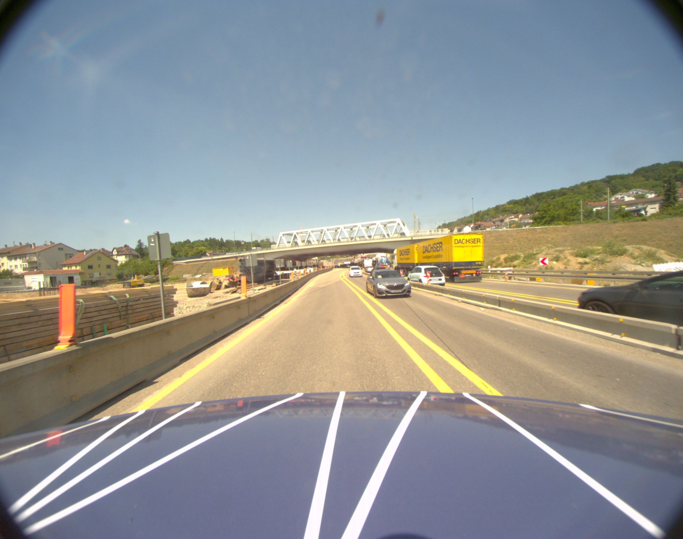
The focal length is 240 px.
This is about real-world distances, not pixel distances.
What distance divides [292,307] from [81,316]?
271 inches

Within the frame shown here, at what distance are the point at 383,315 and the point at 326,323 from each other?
2048 mm

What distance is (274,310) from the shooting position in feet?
35.6

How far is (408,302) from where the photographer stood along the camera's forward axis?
10910mm

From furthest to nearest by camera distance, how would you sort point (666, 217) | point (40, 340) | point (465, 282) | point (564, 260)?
point (666, 217) > point (564, 260) > point (465, 282) > point (40, 340)

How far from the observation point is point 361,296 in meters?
14.2

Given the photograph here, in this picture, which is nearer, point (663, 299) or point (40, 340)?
point (663, 299)

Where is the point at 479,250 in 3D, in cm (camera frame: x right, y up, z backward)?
(1059, 166, -1860)

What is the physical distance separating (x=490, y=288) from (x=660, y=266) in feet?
59.0

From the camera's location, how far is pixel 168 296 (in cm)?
824

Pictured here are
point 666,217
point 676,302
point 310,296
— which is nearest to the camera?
point 676,302

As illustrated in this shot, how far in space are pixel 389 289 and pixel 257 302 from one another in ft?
22.0

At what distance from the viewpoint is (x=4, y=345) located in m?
4.46

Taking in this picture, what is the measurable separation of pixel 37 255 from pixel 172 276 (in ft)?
161

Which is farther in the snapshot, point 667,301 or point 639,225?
point 639,225

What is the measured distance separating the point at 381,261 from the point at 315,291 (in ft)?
117

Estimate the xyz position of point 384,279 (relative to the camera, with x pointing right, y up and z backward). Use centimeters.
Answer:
(230, -40, -1342)

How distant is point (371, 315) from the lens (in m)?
8.53

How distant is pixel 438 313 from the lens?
8295 millimetres

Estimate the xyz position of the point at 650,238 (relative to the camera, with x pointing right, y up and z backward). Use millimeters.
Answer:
(49665, 5443, -38704)

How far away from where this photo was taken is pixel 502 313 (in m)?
7.48

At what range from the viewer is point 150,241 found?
4639 millimetres

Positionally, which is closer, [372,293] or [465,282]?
[372,293]
